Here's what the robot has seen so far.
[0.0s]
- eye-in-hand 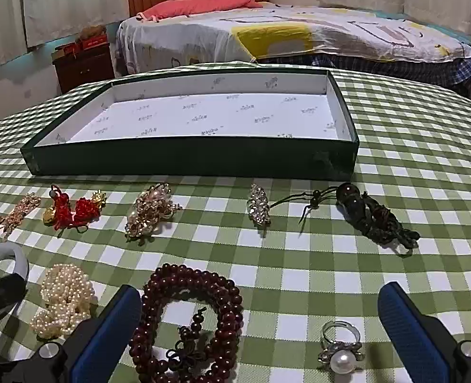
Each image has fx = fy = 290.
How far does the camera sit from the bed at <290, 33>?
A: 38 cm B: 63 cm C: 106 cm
B

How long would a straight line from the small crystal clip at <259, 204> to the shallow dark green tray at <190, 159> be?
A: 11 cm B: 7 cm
B

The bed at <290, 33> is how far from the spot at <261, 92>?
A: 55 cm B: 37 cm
B

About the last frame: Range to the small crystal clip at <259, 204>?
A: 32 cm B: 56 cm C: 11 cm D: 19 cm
D

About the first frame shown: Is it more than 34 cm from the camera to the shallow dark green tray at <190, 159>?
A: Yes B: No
B

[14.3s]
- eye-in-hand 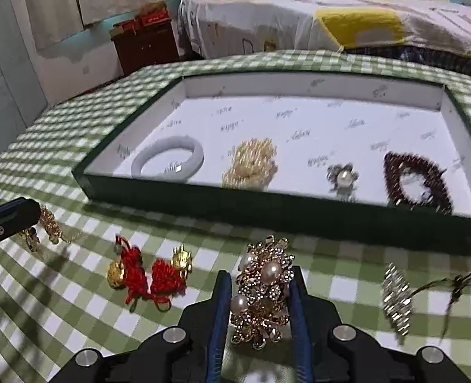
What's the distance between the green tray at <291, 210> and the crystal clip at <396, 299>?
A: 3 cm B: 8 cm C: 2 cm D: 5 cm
B

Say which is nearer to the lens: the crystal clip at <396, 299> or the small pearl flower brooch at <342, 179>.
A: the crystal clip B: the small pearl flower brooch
A

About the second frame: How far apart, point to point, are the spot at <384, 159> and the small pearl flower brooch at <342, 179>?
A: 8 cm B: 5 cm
B

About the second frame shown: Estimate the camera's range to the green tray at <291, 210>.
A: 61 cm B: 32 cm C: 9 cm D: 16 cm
D

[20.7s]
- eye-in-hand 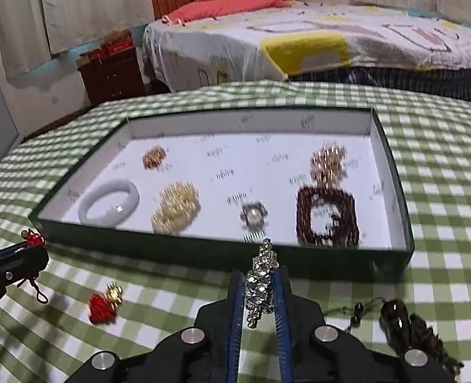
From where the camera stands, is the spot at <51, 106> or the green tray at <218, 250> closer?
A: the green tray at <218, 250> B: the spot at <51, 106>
A

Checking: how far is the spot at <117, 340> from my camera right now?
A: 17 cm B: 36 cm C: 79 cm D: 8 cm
A

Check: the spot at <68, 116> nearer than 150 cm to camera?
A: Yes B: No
B

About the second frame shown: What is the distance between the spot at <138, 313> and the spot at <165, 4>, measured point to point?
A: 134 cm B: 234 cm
B

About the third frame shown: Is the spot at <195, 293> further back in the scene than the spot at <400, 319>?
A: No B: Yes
B

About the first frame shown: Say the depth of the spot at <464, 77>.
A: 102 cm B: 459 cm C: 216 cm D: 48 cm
A

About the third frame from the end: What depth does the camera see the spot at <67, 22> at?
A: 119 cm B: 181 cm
B

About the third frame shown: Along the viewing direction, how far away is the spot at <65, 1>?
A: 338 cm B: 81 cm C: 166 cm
C

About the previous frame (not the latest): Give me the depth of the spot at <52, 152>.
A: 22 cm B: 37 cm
B

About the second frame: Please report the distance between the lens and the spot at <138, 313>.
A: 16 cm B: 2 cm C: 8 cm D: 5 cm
A

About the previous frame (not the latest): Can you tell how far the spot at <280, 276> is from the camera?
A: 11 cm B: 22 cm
A

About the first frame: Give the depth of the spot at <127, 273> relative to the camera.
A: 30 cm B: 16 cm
B

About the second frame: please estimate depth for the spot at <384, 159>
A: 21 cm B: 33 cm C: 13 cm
A

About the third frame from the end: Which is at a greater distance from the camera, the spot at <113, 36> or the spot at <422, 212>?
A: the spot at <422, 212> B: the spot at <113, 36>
B

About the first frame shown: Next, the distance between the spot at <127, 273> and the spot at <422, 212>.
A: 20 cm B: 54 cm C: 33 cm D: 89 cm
A

